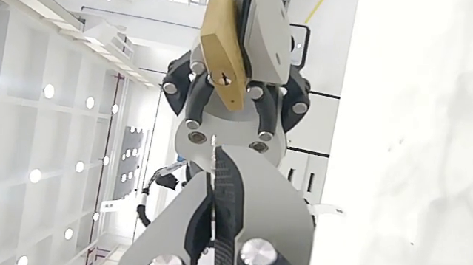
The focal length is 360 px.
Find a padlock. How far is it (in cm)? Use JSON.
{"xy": [224, 46], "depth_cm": 18.6}
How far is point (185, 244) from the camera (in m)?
0.106
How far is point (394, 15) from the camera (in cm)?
44.5
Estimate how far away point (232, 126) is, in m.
0.222
